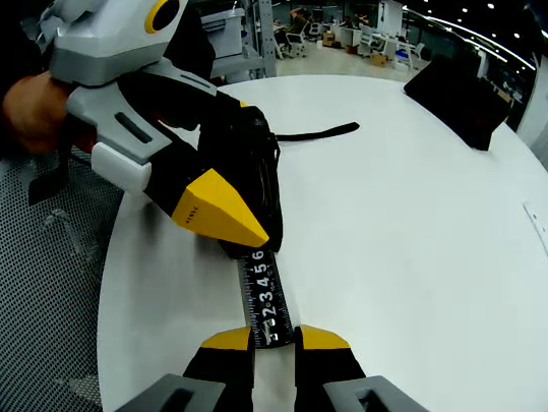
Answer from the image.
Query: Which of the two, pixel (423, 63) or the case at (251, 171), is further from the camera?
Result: pixel (423, 63)
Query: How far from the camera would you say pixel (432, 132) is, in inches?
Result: 10.1 inches
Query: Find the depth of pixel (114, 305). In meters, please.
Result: 0.134 meters
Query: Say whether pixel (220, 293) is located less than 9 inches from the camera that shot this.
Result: yes
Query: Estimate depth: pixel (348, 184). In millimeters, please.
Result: 198 millimeters
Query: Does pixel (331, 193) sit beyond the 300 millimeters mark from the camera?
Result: no
